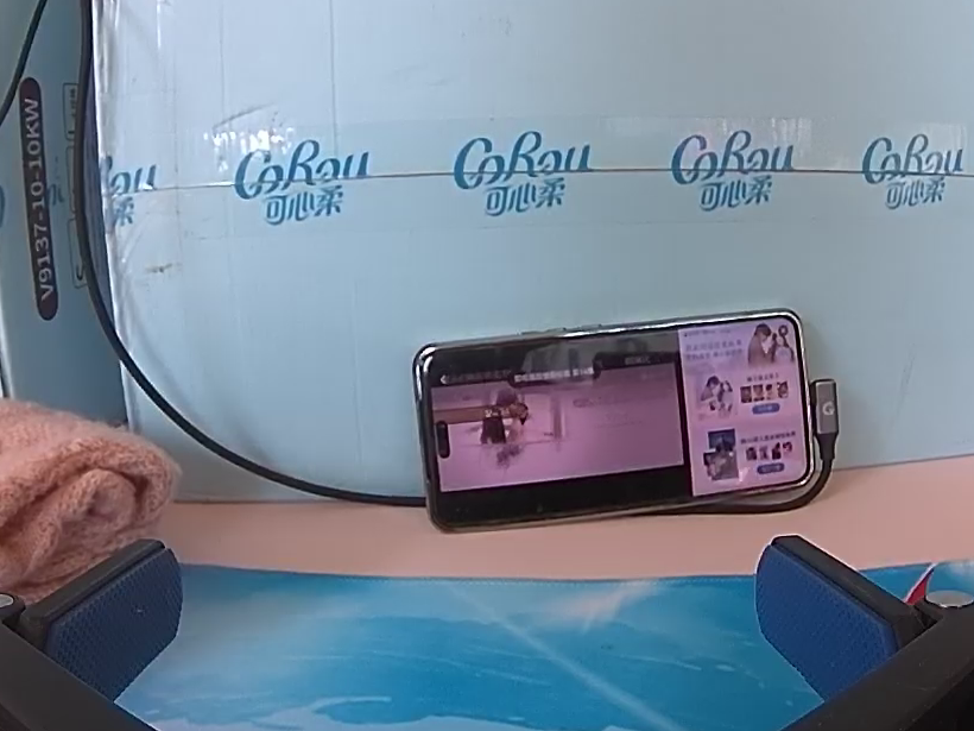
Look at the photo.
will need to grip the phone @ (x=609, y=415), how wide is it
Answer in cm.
Approximately 8 cm.
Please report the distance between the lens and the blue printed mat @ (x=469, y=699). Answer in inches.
Approximately 9 in.
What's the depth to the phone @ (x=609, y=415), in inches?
Approximately 14 in.
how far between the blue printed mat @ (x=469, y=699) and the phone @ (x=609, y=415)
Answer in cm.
Approximately 15 cm.
